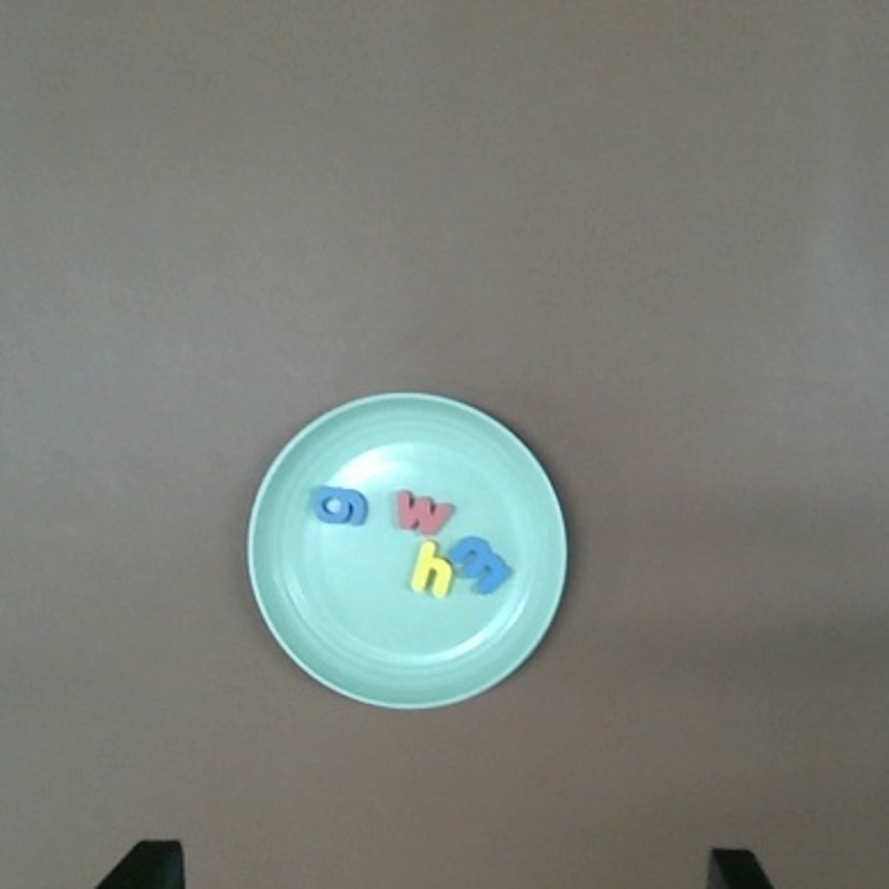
the green plate at [405, 659] width, estimated (m): 0.201
depth reading for the green plate at [405, 659] (m): 0.583
